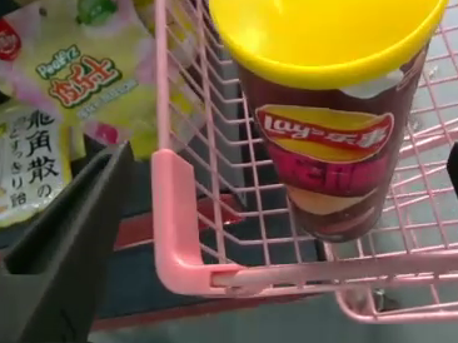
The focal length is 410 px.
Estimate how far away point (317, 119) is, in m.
0.130
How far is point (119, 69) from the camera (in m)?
0.385
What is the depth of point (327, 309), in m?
0.858
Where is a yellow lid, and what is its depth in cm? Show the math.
Location: (327, 8)
Endpoints: (213, 16), (441, 16)
Size in the image = 441 - 213 = 228 px
True size ≈ 6.1 cm
Distance from the camera = focal length * true size / size in the image = 410 * 6.1 / 228 = 11.0 cm
